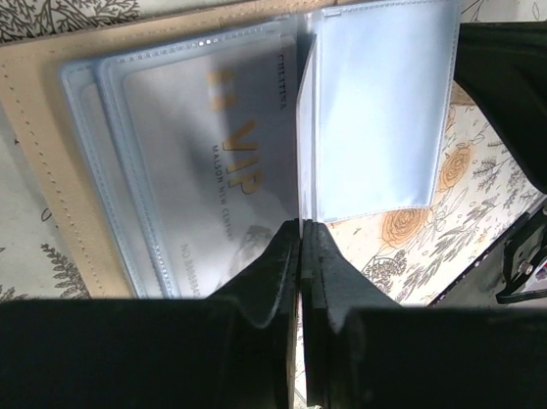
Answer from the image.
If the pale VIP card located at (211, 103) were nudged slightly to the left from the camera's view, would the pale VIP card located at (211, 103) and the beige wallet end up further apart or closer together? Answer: Closer together.
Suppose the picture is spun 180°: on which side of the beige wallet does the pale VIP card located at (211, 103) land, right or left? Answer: Left.
